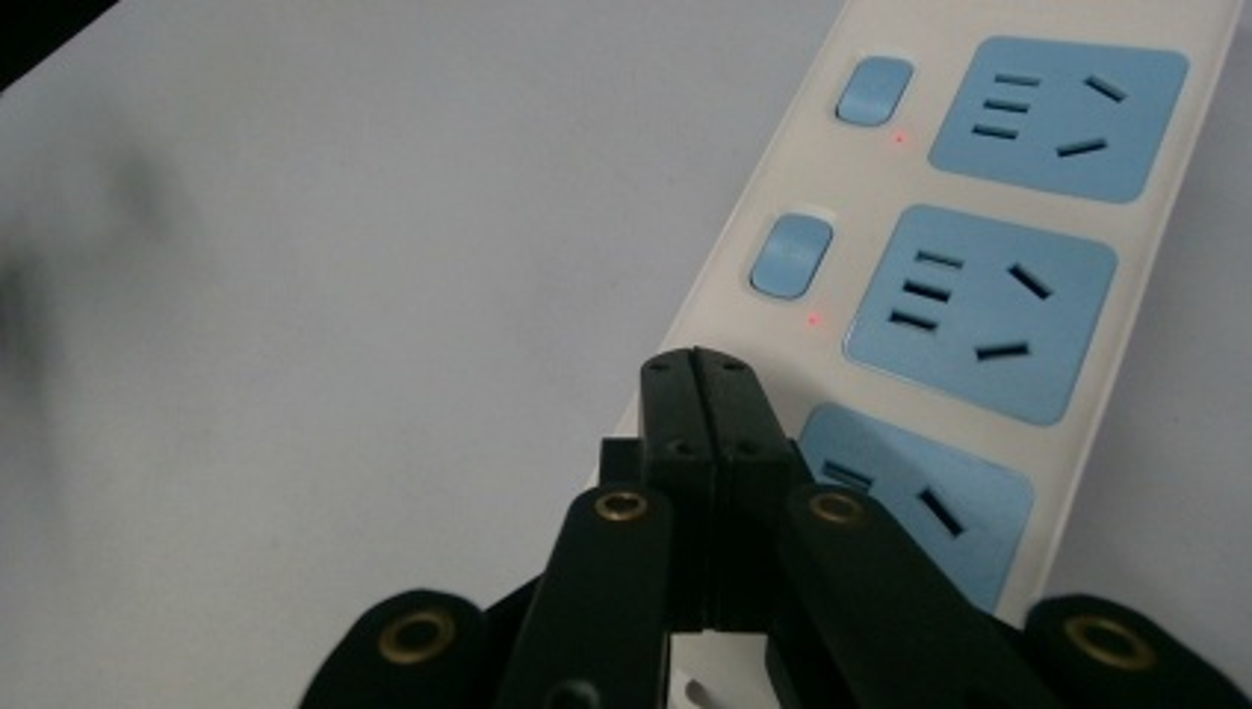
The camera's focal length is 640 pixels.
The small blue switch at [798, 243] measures 1.1 centimeters across.
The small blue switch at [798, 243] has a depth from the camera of 12.3 centimeters.
